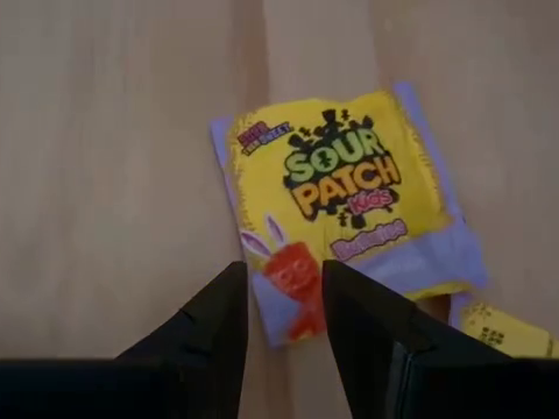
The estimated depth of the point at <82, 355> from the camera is 4.1 in.
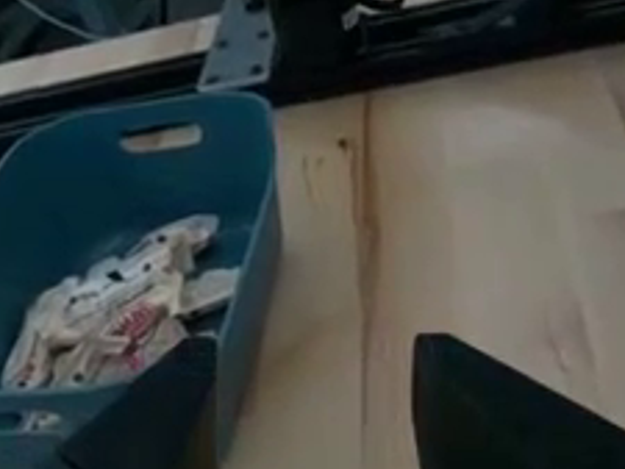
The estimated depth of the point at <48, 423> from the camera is 12.4 in.
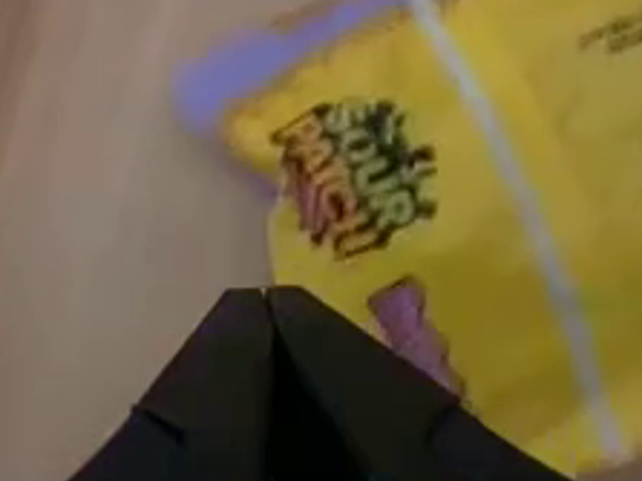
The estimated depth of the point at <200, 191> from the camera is 6.0 in.
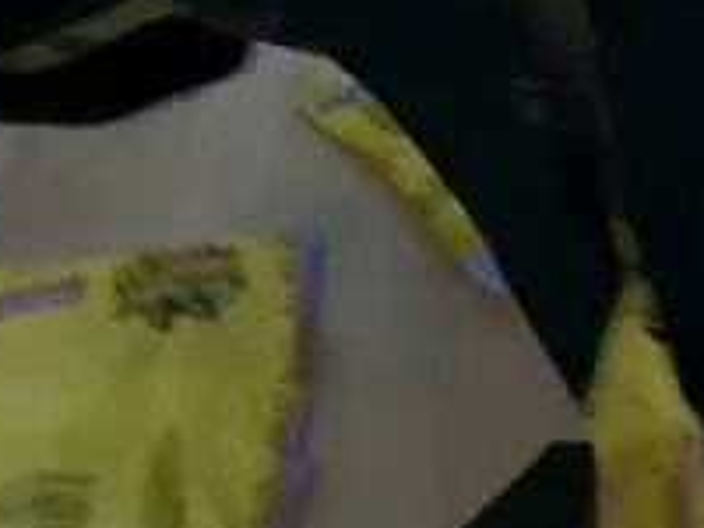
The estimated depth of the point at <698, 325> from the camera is 4.7 in.
